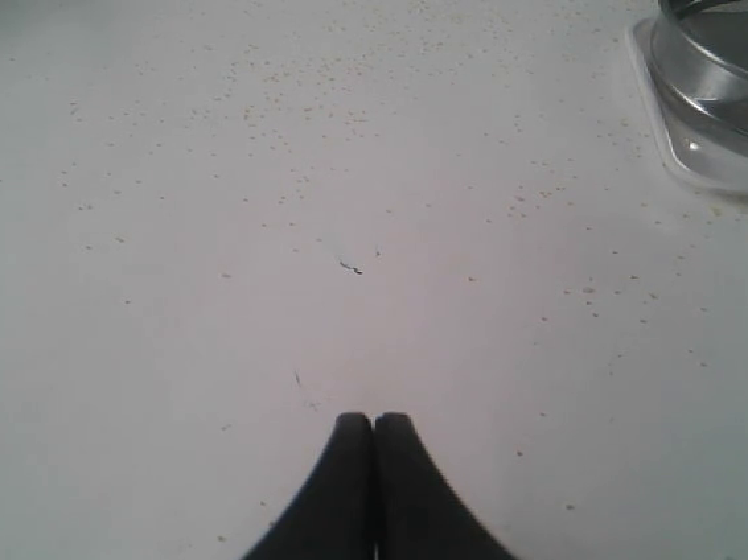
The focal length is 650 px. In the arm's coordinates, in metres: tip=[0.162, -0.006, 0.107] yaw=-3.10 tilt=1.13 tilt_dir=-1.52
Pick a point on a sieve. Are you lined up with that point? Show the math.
Sieve: pixel (735, 68)
Going straight down, the gripper lands: below the picture
Error right in the picture ~ 0.182 m
Error up in the picture ~ 0.247 m
Picture right, in the arm's axes = (cos(yaw), sin(yaw)) = (cos(-3.10), sin(-3.10)) = (-0.999, -0.042)
Picture up, in the arm's axes = (-sin(yaw), cos(yaw)) = (0.042, -0.999)
Move = error right * picture right + error up * picture up = 0.182 * (-0.999, -0.042) + 0.247 * (0.042, -0.999) = (-0.171, -0.254) m
Goal = tip + move = (0.162, -0.006) + (-0.171, -0.254) = (-0.009, -0.260) m
Distance to move = sqrt((-0.171)**2 + (-0.254)**2) = 0.306 m
Lined up (within 0.02 m)? 0.306 >= 0.02, so no
